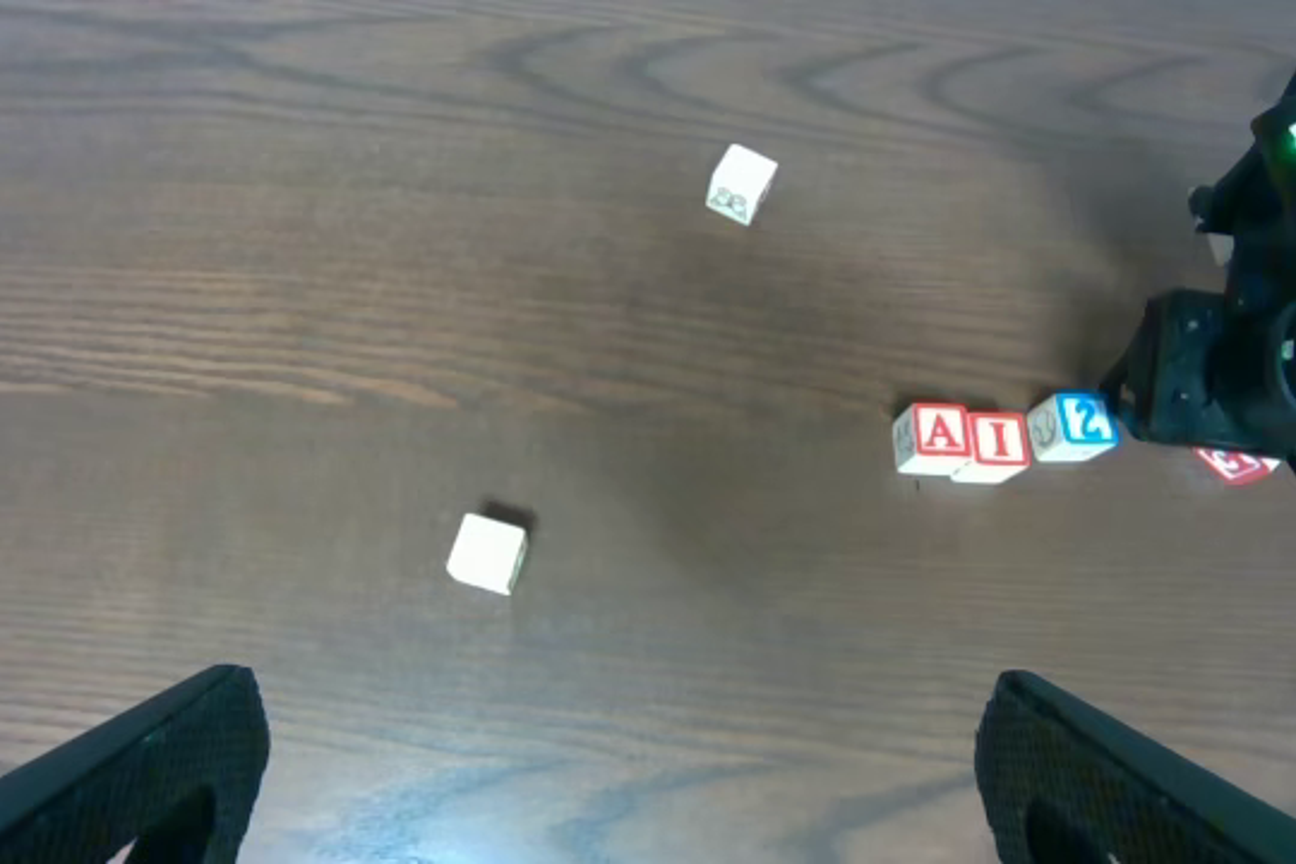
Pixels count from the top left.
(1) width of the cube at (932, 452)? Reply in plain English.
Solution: My estimate is 3.7 centimeters.
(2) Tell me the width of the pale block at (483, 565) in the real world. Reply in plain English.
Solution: Best guess: 3.2 centimeters.
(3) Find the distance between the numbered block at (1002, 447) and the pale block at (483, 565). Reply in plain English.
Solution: Close to 27.4 centimeters.
